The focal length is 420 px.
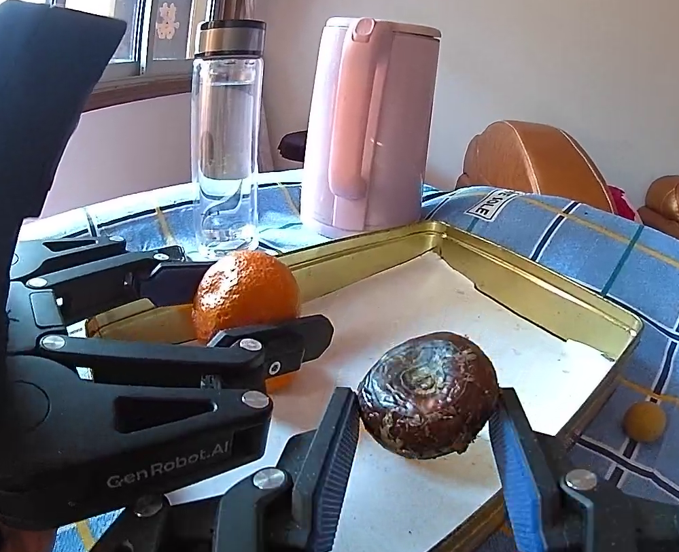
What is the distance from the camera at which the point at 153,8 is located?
1344mm

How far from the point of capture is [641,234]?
33.3 centimetres

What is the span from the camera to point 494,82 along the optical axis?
2.103 m

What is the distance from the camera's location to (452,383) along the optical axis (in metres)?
0.102

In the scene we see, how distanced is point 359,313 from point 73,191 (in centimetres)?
137.0

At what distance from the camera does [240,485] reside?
77 millimetres

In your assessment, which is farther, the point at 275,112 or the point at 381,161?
the point at 275,112

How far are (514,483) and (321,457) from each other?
0.145ft

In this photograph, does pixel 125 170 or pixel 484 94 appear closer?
pixel 125 170

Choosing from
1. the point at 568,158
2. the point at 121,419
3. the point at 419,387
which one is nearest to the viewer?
the point at 121,419

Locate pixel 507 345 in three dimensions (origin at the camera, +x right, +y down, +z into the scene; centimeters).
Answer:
(11.5, 4.8, 26.8)

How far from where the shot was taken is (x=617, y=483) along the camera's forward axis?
162mm

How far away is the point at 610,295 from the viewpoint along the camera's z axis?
305 millimetres

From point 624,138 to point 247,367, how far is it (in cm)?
269.6

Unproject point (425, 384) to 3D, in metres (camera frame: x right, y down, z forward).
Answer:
(0.022, 0.028, 0.105)

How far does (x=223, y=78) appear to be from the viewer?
325mm

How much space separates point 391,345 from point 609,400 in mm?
151

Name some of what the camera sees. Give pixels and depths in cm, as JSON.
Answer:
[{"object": "brown fruit", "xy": [428, 395], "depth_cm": 10.2}]
